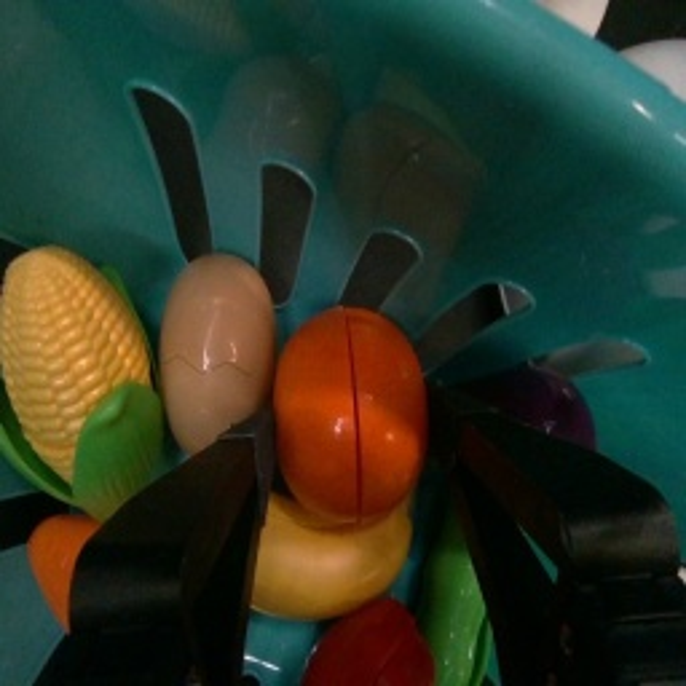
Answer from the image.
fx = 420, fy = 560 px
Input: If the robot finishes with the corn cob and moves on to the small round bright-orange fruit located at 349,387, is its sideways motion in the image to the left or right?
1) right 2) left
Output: 1
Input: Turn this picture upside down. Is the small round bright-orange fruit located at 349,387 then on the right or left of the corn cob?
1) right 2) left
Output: 2
